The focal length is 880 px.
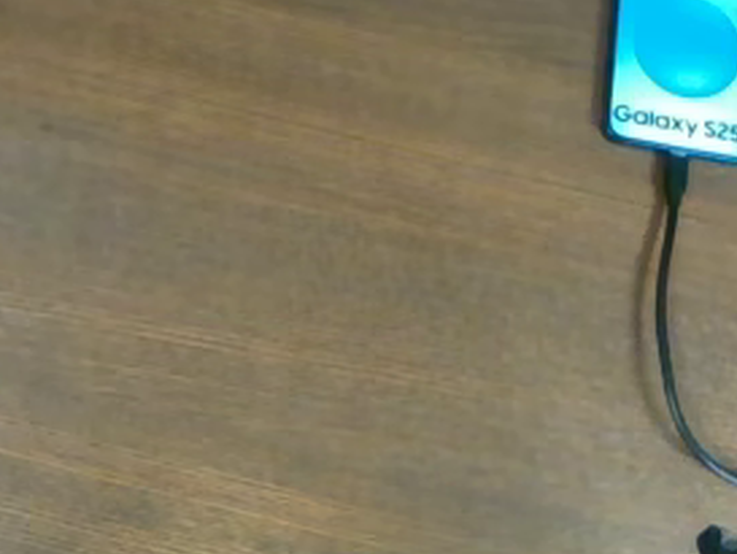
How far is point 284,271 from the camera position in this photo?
389mm

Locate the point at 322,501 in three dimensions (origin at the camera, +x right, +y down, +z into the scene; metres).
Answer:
(-0.020, 0.095, 0.371)

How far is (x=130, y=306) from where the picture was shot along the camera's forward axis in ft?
1.225

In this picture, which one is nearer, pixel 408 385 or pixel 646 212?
pixel 408 385

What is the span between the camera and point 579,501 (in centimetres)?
39.1

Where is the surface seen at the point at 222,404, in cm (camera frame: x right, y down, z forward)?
(-6.3, 5.4, 37.2)

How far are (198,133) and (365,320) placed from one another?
0.114 metres

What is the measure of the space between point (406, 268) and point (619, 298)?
100mm

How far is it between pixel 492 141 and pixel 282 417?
163 millimetres

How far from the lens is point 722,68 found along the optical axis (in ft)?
1.443

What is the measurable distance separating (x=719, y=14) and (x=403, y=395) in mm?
247

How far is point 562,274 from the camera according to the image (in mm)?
412

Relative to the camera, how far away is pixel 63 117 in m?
0.386

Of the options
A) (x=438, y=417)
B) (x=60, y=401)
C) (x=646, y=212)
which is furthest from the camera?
(x=646, y=212)

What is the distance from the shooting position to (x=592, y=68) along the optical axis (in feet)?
1.436

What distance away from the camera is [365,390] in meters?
0.384

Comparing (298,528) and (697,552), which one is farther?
(697,552)

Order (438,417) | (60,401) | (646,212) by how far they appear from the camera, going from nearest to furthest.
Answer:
(60,401) < (438,417) < (646,212)

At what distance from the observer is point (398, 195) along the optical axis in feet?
1.332

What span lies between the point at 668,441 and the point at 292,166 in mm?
209

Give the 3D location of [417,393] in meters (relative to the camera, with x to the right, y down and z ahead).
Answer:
(0.020, 0.051, 0.388)

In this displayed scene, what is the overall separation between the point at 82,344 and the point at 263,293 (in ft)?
0.266

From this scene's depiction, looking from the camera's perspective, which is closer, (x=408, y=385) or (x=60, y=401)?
(x=60, y=401)
